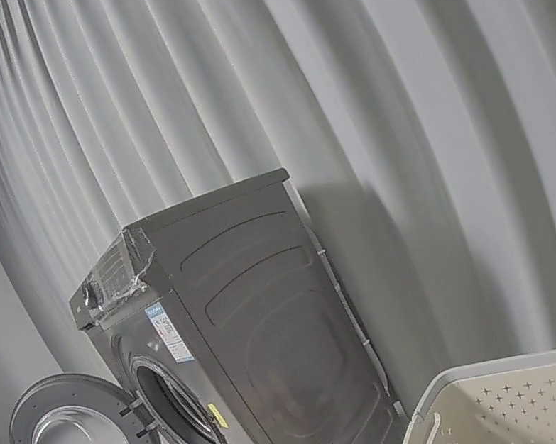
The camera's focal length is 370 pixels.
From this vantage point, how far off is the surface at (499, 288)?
I'd estimate 30.0 in.

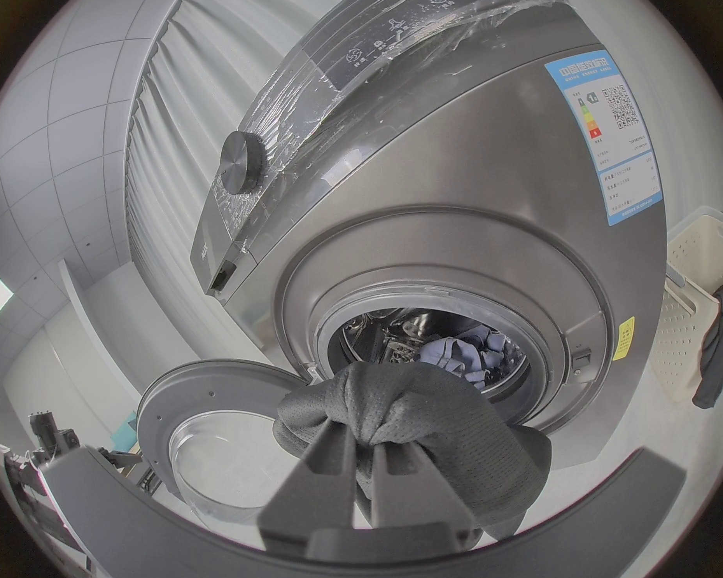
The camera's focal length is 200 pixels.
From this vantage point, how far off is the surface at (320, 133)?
I'd estimate 4.6 in.

